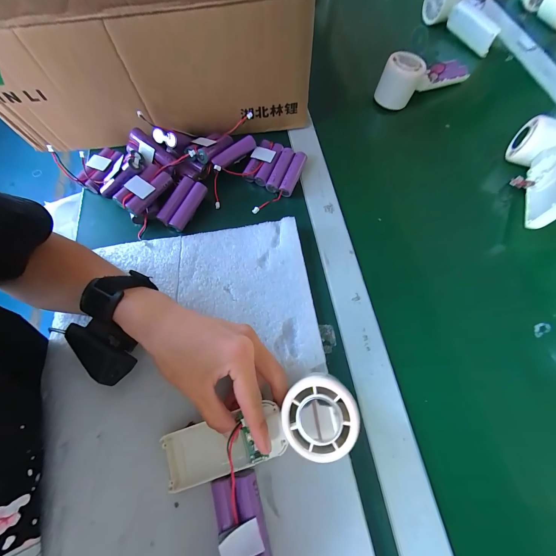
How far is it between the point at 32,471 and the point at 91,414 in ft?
0.159

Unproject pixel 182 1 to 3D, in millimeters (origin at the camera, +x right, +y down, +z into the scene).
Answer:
(-87, -252, 234)

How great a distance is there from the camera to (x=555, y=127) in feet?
1.126

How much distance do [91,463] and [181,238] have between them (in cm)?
22.8

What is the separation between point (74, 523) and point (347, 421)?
0.224 meters

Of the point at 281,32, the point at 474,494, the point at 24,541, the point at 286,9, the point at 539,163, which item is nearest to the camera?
the point at 24,541

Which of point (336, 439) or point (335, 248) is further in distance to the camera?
point (335, 248)

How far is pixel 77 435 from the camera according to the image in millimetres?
231

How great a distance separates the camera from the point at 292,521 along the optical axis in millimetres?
224

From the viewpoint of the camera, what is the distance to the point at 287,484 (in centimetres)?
23.2

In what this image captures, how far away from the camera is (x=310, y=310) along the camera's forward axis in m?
0.287

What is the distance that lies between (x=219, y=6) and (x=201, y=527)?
467 mm

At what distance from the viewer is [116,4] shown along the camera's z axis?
0.762ft

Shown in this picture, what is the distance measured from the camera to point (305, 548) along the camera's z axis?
21.7 cm

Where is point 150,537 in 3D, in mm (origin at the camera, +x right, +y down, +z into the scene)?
(-102, 206, 214)

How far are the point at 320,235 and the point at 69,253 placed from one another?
0.899 ft

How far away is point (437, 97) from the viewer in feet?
1.488

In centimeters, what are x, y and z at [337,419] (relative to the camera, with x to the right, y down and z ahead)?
(4.3, 10.2, 19.6)

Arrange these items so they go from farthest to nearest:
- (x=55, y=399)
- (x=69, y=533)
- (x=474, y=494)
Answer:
(x=474, y=494) > (x=55, y=399) > (x=69, y=533)

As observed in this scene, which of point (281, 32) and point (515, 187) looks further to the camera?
point (515, 187)

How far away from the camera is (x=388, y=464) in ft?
0.807

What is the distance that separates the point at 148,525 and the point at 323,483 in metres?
0.145

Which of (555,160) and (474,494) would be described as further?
(474,494)
